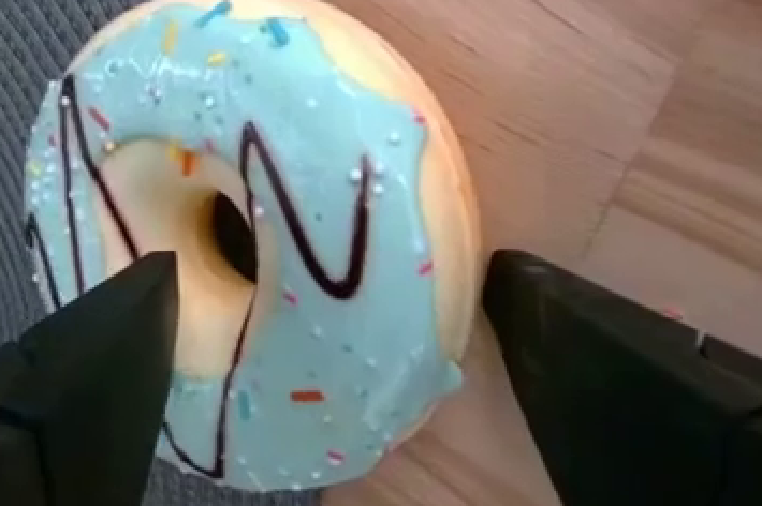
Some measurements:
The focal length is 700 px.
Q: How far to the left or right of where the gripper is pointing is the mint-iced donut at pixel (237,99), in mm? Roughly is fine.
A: Left: 17 mm
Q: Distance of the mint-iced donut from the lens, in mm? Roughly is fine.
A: 97 mm
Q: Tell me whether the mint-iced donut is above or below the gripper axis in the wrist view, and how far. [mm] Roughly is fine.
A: Up: 29 mm
